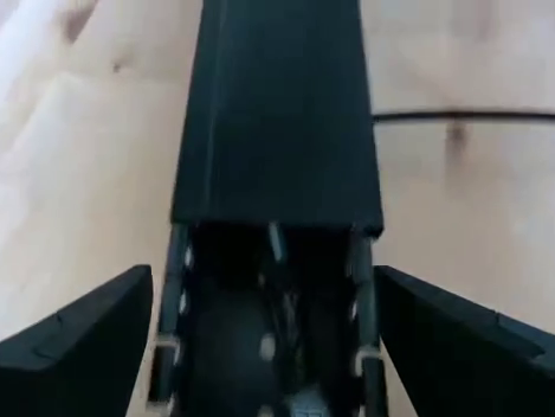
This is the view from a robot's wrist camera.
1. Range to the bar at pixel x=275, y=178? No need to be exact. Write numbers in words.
nine centimetres
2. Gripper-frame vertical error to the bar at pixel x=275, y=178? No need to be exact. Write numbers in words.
up three centimetres
